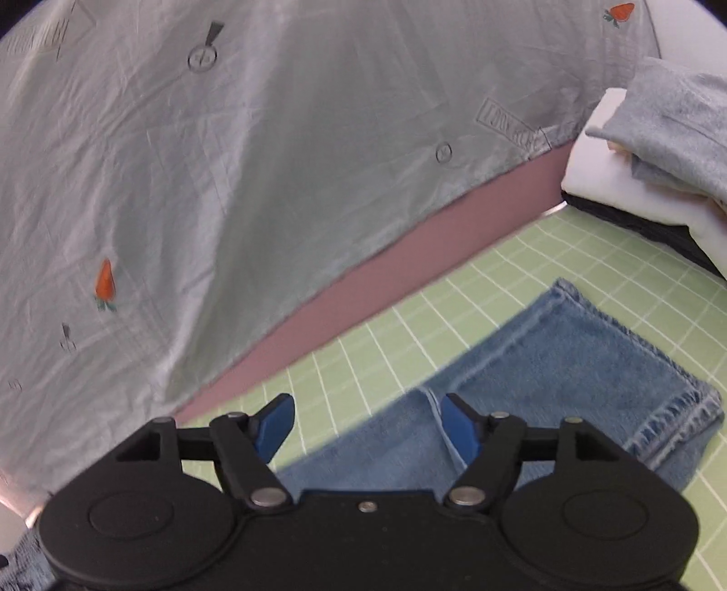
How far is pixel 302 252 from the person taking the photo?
38.7cm

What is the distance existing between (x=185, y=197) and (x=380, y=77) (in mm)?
237

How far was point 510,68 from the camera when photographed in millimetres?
325

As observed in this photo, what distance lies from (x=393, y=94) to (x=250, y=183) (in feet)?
0.59

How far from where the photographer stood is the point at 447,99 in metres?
0.34

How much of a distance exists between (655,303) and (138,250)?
0.54 m

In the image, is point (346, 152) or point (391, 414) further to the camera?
point (346, 152)

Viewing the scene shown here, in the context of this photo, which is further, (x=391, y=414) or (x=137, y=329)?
(x=137, y=329)

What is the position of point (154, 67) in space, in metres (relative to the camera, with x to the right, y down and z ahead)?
(-0.199, -0.230, 0.200)

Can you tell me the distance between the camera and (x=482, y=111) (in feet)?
1.18

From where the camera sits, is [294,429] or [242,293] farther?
[242,293]

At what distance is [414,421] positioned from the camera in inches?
10.85

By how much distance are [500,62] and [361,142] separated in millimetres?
216

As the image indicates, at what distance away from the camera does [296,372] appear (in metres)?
0.41

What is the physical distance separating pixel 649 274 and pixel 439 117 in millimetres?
298

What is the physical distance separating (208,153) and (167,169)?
4.6 centimetres

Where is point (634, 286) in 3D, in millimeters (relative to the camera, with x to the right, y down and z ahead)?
(271, -32, 273)

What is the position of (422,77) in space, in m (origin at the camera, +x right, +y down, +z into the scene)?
(0.057, -0.268, 0.309)

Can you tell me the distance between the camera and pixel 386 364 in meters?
0.35

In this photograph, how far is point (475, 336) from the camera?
329mm

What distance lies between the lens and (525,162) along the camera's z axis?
40.6cm
